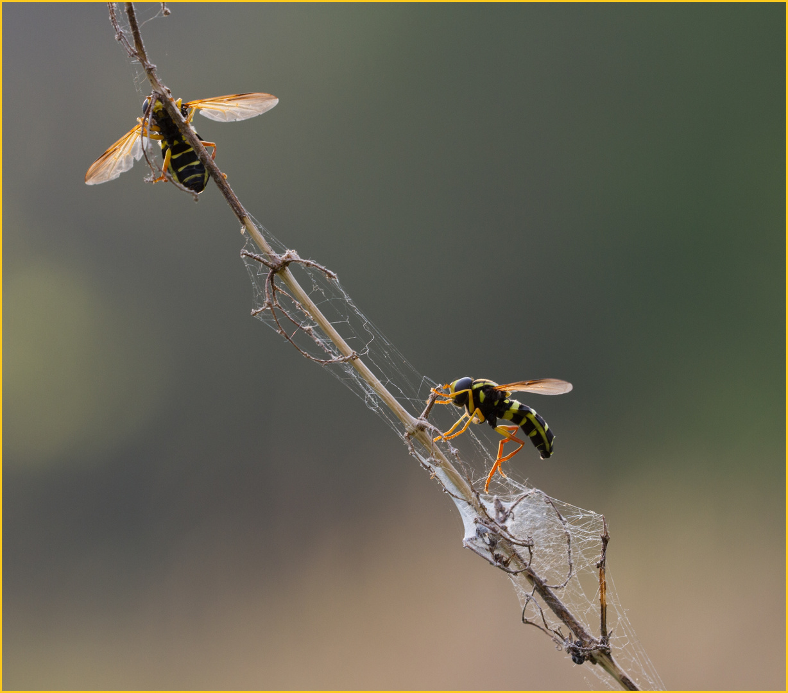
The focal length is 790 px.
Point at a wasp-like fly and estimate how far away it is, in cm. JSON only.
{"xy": [173, 138], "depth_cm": 6.9}
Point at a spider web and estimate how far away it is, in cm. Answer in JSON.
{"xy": [507, 498], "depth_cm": 7.6}
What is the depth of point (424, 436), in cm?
6.2
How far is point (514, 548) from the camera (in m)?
0.06
